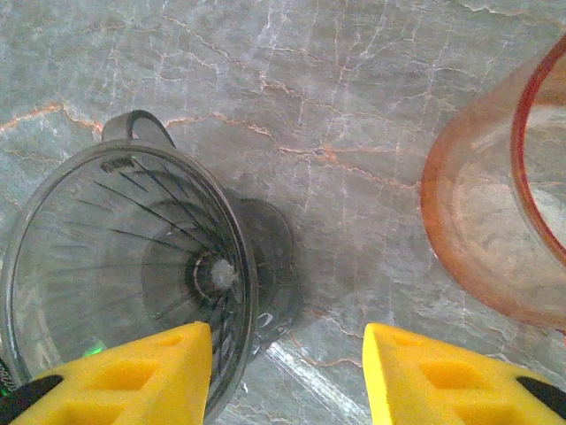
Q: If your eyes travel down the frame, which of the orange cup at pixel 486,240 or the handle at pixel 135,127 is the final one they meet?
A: the orange cup
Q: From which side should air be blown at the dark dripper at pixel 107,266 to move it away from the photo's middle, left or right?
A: right
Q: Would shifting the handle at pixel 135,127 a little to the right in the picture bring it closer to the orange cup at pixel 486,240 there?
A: yes
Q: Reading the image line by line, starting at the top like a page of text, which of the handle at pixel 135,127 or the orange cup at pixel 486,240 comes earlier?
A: the handle
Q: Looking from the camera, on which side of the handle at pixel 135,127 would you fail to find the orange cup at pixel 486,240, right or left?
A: left
